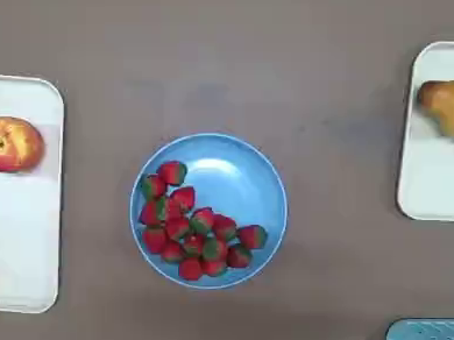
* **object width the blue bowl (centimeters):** 20
